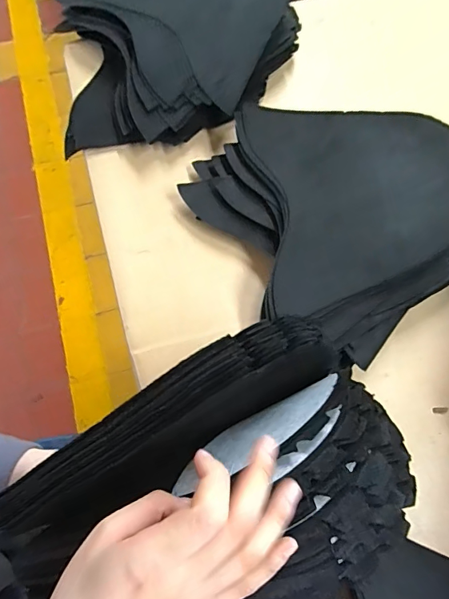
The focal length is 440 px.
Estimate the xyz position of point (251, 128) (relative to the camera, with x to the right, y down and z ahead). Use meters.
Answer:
(0.030, -0.176, 0.517)

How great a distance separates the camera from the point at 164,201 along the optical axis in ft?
1.782

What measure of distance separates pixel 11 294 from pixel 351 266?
4.003 ft

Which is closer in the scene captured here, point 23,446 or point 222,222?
point 23,446

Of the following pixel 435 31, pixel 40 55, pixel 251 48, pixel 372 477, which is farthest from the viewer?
pixel 40 55

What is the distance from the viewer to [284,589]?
0.733 ft

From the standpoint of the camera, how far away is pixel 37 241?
57.33 inches

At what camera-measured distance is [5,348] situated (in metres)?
1.314

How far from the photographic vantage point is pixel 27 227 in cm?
148.4

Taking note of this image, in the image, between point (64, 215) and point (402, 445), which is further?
point (64, 215)

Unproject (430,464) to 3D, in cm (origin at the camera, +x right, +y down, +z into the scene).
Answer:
(19.4, 15.5, 38.4)

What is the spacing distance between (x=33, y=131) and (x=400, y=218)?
1.526 m

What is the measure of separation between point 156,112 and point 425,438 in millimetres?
460

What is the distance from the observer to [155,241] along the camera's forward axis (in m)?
0.521

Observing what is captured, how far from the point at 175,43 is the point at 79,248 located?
3.101ft

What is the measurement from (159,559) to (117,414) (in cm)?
9.5

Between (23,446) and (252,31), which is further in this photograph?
(252,31)

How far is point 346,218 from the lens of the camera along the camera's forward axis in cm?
45.6

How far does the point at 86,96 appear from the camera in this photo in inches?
24.27

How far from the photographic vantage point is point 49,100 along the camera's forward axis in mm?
1707

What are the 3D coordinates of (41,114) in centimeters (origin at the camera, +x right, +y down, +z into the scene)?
(-62.4, -60.8, 168.3)

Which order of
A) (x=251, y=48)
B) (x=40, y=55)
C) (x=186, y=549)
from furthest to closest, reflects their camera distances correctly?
(x=40, y=55) → (x=251, y=48) → (x=186, y=549)

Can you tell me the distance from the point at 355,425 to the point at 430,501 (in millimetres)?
177
